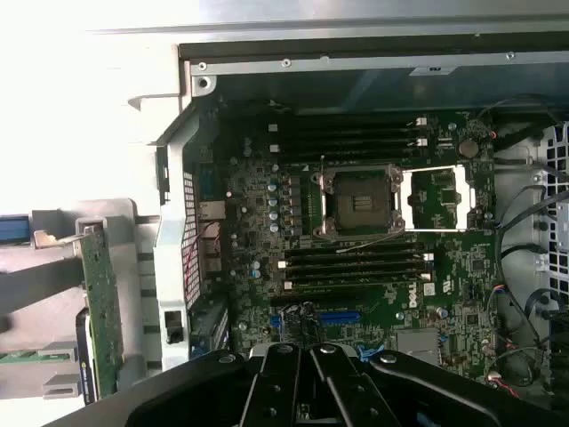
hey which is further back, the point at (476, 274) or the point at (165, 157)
The point at (476, 274).
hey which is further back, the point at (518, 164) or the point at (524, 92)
The point at (518, 164).
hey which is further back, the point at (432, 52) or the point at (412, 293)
The point at (412, 293).
